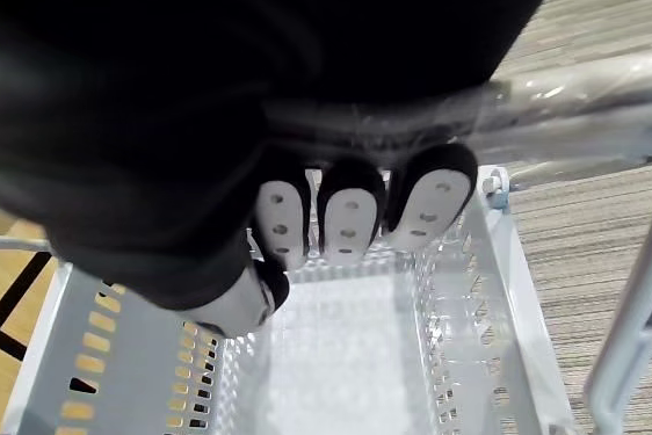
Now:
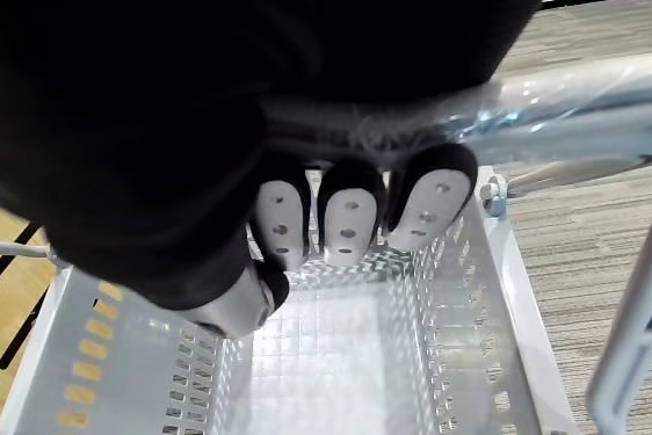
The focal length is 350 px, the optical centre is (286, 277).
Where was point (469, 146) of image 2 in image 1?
on the gripper
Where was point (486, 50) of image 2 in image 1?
on the gripper
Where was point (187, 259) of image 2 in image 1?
on the gripper
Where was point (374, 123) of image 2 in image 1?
on the gripper
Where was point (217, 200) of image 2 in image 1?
on the gripper
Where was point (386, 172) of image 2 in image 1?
on the gripper
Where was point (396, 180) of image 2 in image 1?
on the gripper
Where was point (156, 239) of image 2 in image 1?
on the gripper
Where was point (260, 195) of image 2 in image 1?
on the gripper
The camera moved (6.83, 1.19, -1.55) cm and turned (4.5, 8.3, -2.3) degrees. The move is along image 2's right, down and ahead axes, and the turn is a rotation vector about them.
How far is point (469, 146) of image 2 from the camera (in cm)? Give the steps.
In image 1: it moves with the camera, so can't triangulate
Depth ≈ 6.9 cm
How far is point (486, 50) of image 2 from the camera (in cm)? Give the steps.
In image 1: it moves with the camera, so can't triangulate
Depth ≈ 5.8 cm
